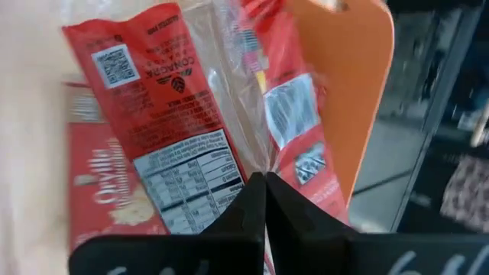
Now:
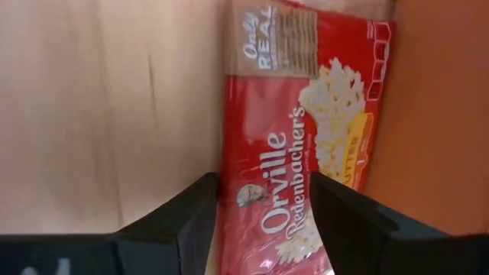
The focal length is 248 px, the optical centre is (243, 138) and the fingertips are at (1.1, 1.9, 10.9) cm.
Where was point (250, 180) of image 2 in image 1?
[81, 172]
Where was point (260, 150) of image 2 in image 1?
[87, 157]
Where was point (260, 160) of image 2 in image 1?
[88, 162]
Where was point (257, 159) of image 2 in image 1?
[85, 161]
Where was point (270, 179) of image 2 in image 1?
[98, 173]
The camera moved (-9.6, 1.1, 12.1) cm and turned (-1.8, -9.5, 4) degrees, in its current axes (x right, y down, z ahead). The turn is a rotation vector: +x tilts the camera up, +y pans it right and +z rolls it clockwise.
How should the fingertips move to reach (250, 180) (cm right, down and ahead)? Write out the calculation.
Match in image 1: (81, 172)
Lens distortion: small
Corrected for the turn = (81, 172) rotated by (1.8, 9.5, -4) degrees = (137, 170)
Disparity in x = 137 − 250 = -113 px
Pixels from centre = 137 − 243 = -106 px
Depth = (focal length × move right − pixels from centre × move ahead) ÷ disparity = (248 × (-9.6) − (-106) × 12.1) ÷ (-113) = (-2380.8 − (-1282.6)) ÷ (-113) = -1098.2 ÷ (-113) = 9.7 cm
Right of the camera = (x − centre x) × depth ÷ focal length = (250 − 243) × 9.7 ÷ 248 = 0.3 cm
Down from the camera = (y − centre y) × depth ÷ focal length = (180 − 138) × 9.7 ÷ 248 = 1.6 cm
Offset = (right, down, depth) − fingertips = (0.3, 1.6, 9.7) − (1.1, 1.9, 10.9) = (-0.8, -0.3, -1.2) cm
Would closing now pinch that exact spot? yes
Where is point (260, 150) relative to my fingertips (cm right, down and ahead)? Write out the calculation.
Match in image 1: (87, 157)
Lens distortion: small
Corrected for the turn = (87, 157) rotated by (1.8, 9.5, -4) degrees = (141, 156)
Disparity in x = 141 − 260 = -119 px
Pixels from centre = 141 − 243 = -102 px
Depth = (focal length × move right − pixels from centre × move ahead) ÷ disparity = (248 × (-9.6) − (-102) × 12.1) ÷ (-119) = (-2380.8 − (-1234.2)) ÷ (-119) = -1146.6 ÷ (-119) = 9.6 cm
Right of the camera = (x − centre x) × depth ÷ focal length = (260 − 243) × 9.6 ÷ 248 = 0.7 cm
Down from the camera = (y − centre y) × depth ÷ focal length = (150 − 138) × 9.6 ÷ 248 = 0.5 cm
Offset = (right, down, depth) − fingertips = (0.7, 0.5, 9.6) − (1.1, 1.9, 10.9) = (-0.4, -1.4, -1.3) cm
Would closing now pinch that exact spot? maybe
